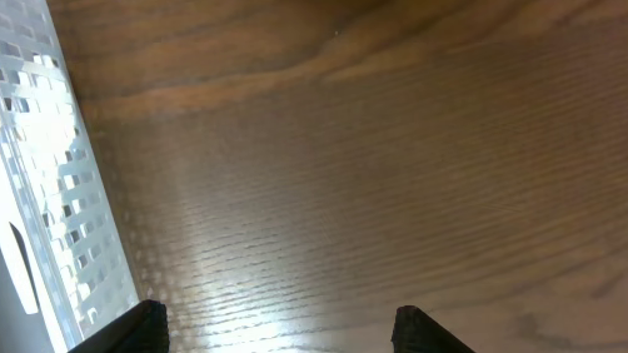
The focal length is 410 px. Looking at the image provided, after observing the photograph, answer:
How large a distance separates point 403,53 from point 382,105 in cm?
3.4

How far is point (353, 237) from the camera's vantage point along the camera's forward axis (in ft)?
0.877

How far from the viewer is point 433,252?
0.273 m

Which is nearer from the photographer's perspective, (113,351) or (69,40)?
(113,351)

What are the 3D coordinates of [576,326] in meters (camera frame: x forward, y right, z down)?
(0.289, 0.178, 0.102)

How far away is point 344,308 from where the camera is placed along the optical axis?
0.273 metres

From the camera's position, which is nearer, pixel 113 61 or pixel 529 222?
pixel 113 61

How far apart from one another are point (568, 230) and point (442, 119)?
0.113 metres

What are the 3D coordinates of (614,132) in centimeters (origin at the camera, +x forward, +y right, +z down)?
(27.2, 18.8, -2.8)

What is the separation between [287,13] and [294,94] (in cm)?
4.8

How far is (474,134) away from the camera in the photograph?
26.5 cm

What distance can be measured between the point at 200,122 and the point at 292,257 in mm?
105

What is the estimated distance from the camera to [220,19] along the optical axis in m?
0.242

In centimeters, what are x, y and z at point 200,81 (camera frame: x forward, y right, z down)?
(24.6, -7.0, -5.8)

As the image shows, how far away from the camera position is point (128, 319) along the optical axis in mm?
75

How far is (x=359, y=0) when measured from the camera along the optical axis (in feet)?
0.813

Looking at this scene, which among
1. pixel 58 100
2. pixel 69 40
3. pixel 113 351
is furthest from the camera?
pixel 69 40

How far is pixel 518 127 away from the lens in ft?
0.874

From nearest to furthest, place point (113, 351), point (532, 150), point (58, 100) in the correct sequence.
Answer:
point (113, 351) < point (58, 100) < point (532, 150)

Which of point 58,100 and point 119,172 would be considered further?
point 119,172

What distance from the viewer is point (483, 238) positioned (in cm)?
27.5

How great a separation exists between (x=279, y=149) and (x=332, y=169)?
36 millimetres

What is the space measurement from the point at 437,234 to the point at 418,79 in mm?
100
